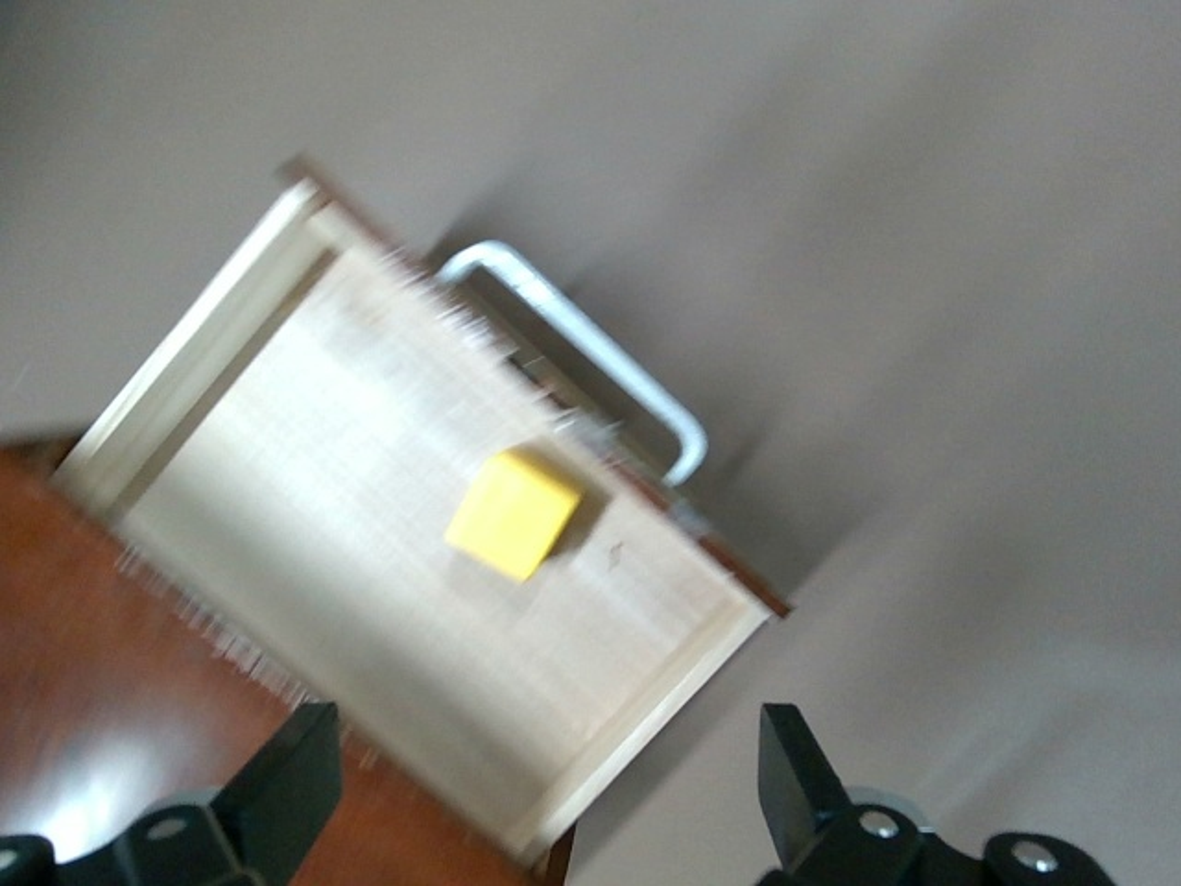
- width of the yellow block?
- Best guess: 5 cm.
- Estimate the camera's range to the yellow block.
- Roughly 38 cm from the viewpoint.
